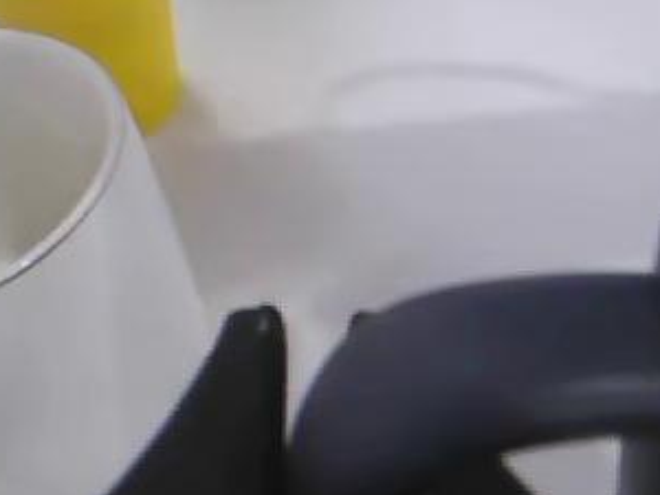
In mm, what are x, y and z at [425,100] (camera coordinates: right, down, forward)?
(30, -46, 339)

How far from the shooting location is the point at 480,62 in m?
0.35

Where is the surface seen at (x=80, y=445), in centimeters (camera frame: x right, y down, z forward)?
(-5.1, 4.0, 22.5)

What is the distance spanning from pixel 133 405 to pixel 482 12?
0.657 ft

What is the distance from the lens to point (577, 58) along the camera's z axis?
0.35m

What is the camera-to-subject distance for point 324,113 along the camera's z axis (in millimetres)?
340

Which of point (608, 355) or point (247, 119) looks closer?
point (608, 355)

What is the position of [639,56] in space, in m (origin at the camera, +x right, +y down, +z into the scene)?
(0.099, -0.061, 0.345)

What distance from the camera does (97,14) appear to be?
29.6 cm

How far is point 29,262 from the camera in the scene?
0.20 m

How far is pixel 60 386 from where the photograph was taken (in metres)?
0.21

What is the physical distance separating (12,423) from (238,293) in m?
0.09

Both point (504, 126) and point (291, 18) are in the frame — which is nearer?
point (504, 126)

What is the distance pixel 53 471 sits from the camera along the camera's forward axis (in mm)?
225

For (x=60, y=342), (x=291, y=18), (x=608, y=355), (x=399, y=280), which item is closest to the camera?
(x=608, y=355)

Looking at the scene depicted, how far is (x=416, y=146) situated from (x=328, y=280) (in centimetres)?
5.7

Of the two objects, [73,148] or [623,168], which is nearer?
[73,148]

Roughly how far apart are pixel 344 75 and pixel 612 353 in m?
0.28

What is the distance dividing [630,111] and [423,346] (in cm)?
26.2

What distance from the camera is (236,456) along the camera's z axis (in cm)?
8.9

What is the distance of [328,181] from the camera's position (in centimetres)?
31.9

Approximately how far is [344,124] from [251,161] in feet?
0.10

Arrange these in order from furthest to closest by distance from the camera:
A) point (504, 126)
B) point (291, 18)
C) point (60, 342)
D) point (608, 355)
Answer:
point (291, 18)
point (504, 126)
point (60, 342)
point (608, 355)
